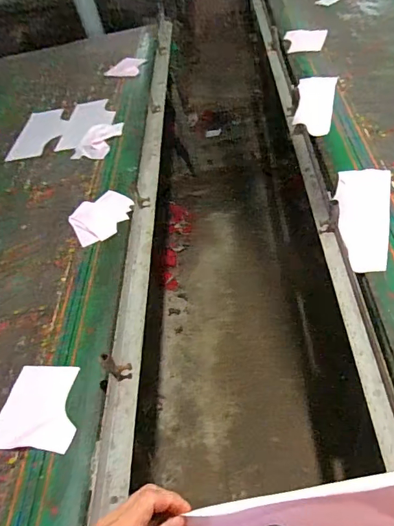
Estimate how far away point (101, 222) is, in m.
1.054
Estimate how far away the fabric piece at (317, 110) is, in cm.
117.0
